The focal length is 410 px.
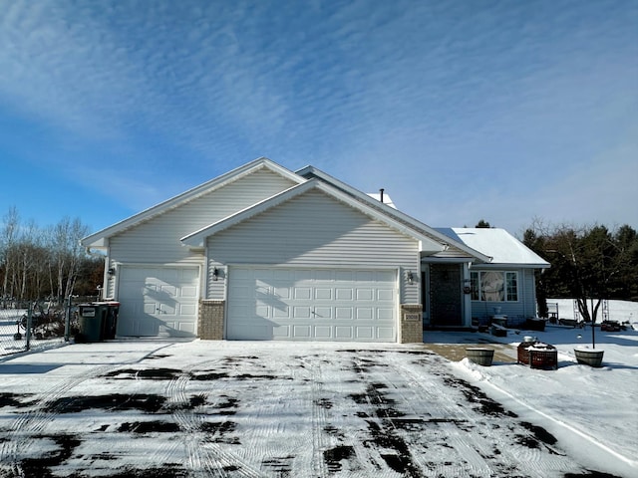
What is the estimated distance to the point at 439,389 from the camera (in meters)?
6.98

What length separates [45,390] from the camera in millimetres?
6453

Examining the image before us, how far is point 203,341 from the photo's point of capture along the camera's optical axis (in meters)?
11.8

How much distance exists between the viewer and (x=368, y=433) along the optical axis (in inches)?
193

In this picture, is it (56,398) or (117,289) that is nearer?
(56,398)

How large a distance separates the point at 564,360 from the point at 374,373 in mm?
4927

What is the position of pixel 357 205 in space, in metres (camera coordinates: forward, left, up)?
(12.38, -1.17, 1.02)

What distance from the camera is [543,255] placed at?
28.0 meters

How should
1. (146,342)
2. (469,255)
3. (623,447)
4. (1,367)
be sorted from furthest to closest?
(469,255) > (146,342) > (1,367) > (623,447)

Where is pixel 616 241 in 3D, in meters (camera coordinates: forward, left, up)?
(33.84, -24.85, -0.21)

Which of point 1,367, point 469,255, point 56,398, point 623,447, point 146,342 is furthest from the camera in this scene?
point 469,255

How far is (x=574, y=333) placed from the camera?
16.3 meters

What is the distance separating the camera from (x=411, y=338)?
12164 millimetres

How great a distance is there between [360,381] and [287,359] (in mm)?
2372

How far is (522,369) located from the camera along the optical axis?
8.58 meters

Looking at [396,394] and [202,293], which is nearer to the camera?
[396,394]

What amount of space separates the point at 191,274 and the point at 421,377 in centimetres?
836

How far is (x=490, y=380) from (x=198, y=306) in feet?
28.8

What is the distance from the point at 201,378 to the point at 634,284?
121ft

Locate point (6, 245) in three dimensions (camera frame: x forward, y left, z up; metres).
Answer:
(37.41, 28.84, -0.60)

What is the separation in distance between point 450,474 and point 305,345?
25.2 ft

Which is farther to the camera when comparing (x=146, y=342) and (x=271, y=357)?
(x=146, y=342)

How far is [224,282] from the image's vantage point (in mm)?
12078
